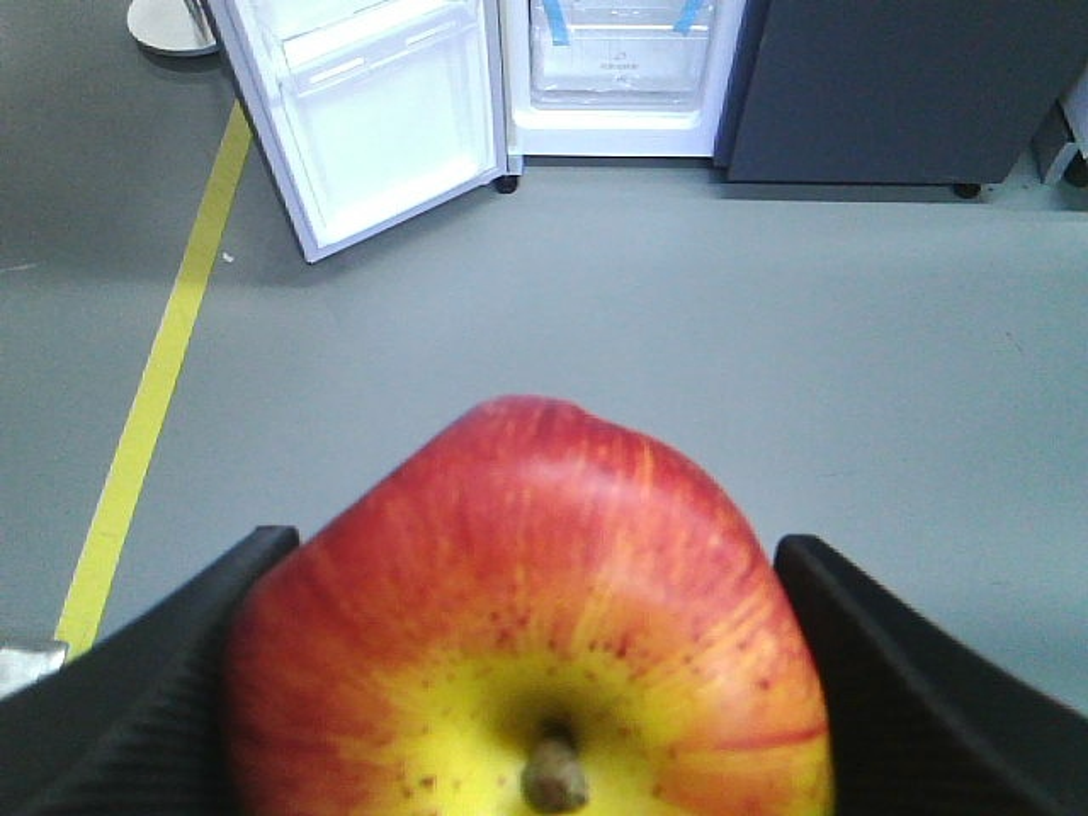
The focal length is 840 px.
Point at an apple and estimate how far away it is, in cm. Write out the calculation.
Location: (546, 624)
Edges: (243, 606), (787, 606)
Size in the image = 787 - 243 = 544 px
True size ≈ 6.2 cm
Distance from the camera = focal length * true size / size in the image = 840 * 6.2 / 544 = 9.6 cm
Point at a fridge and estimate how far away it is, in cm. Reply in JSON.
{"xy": [391, 106], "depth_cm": 121.3}
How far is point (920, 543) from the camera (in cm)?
113.9
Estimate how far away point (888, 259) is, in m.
1.395
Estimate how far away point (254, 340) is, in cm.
133.3
